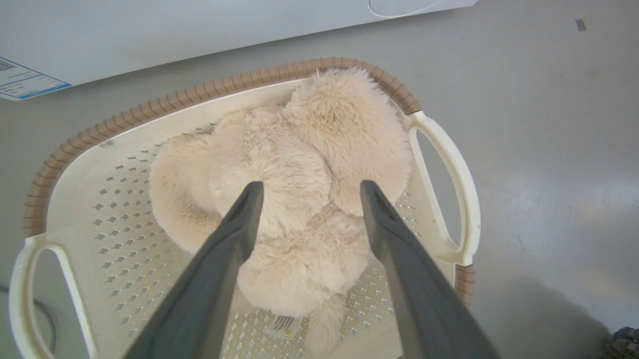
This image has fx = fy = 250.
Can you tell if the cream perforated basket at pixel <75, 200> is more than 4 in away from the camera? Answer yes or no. Yes.
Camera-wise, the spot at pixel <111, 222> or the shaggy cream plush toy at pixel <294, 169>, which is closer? The shaggy cream plush toy at pixel <294, 169> is nearer the lens.
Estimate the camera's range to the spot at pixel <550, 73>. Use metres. 0.347 m.
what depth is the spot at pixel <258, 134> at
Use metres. Estimated at 0.186 m.
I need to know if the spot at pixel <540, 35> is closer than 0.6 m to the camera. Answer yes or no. Yes.
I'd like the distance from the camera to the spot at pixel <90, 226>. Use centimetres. That's 20.0 cm.
